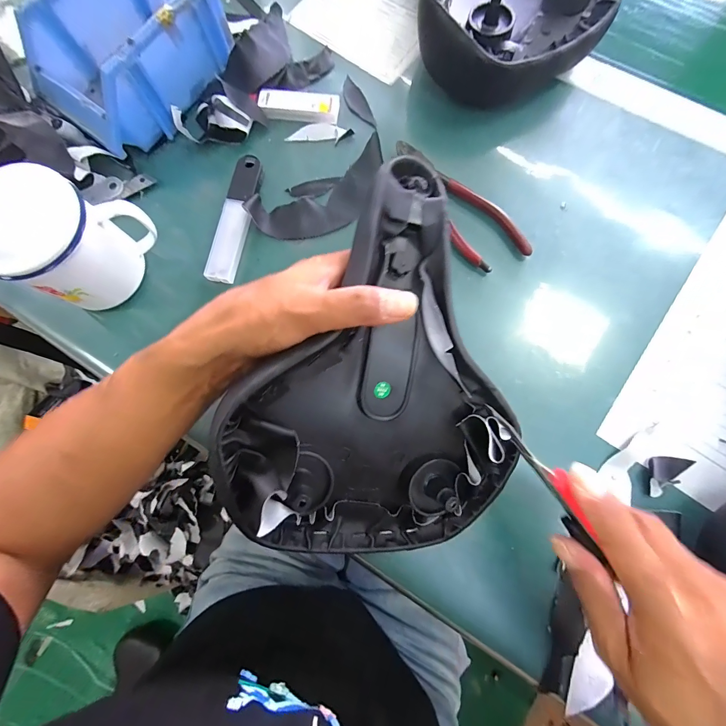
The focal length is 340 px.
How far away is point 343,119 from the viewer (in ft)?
1.15

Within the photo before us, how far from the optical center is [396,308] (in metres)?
0.17

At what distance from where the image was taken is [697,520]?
258 mm

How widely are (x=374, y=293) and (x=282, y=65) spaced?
35.0cm

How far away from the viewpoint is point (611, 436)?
28.2cm

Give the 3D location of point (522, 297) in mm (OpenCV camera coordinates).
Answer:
(146, -60, 313)

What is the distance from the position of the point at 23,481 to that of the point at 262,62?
41.5 centimetres

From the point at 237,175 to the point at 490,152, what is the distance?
0.25 metres

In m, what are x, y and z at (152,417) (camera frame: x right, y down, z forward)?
(-0.122, 0.032, 0.196)

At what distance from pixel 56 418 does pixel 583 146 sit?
0.49 m

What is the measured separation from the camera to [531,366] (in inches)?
12.04

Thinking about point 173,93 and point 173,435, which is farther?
point 173,93

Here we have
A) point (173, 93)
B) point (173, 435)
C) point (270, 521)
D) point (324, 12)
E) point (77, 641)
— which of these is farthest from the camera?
point (77, 641)

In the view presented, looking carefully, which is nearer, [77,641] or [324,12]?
[324,12]

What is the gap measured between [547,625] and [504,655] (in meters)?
0.04

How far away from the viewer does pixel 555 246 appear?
1.034 ft

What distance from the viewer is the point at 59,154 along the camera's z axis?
31.7 centimetres

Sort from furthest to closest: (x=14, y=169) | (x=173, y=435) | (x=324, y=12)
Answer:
1. (x=324, y=12)
2. (x=14, y=169)
3. (x=173, y=435)

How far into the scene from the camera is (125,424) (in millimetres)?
194

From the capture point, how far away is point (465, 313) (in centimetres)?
31.7

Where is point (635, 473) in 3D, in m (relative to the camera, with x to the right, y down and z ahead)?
(0.218, 0.089, 0.273)

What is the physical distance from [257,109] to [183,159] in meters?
0.09

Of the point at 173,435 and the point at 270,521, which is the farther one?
the point at 173,435
